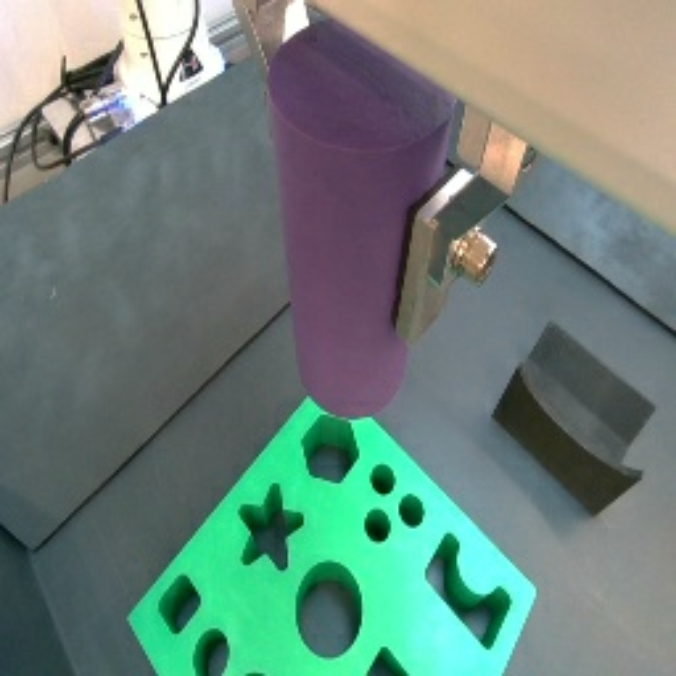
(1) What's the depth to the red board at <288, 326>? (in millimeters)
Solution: No red board visible
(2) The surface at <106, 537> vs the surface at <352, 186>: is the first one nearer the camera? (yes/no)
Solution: No
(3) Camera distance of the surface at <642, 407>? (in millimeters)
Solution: 431
